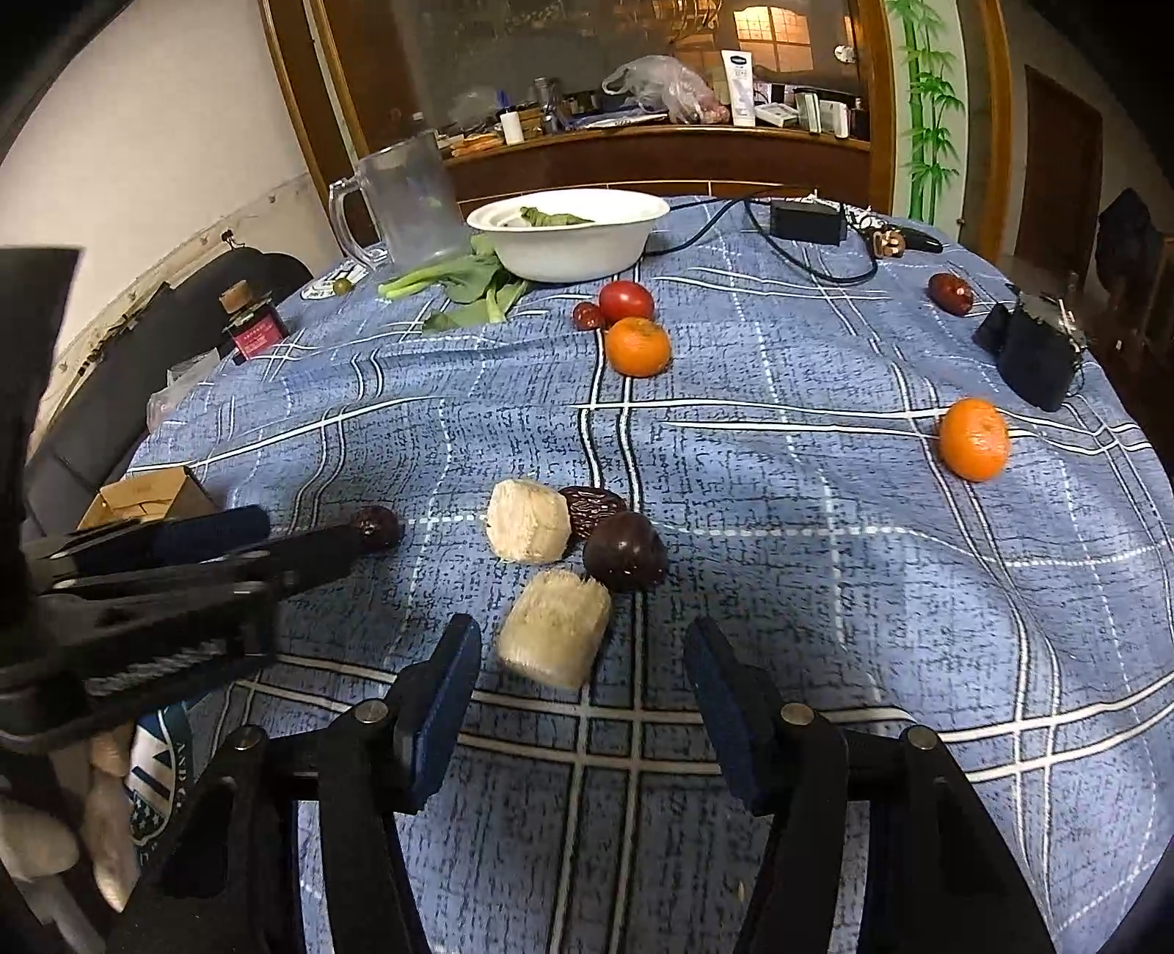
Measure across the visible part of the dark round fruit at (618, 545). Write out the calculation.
Physical span: about 2.5 cm
Endpoints: (605, 518), (641, 590)
Span in the image = sqrt((641 - 605)^2 + (590 - 518)^2) = 80 px
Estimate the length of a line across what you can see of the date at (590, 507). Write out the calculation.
Physical span: about 1.9 cm
Endpoints: (569, 515), (622, 498)
Span in the image = sqrt((622 - 569)^2 + (515 - 498)^2) = 56 px
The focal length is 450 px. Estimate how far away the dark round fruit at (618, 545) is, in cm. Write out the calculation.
Depth = focal length * physical span / span in the image = 450 * 2.5 / 80 = 14.1 cm
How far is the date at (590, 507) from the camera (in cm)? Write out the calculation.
Depth = focal length * physical span / span in the image = 450 * 1.9 / 56 = 15.3 cm
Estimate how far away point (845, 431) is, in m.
0.171
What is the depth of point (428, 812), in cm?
10.6
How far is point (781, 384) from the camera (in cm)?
19.9
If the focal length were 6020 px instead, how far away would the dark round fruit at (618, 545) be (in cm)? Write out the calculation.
Depth = focal length * physical span / span in the image = 6020 * 2.5 / 80 = 188.1 cm
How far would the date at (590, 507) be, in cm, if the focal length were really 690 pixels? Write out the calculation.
Depth = focal length * physical span / span in the image = 690 * 1.9 / 56 = 23.4 cm
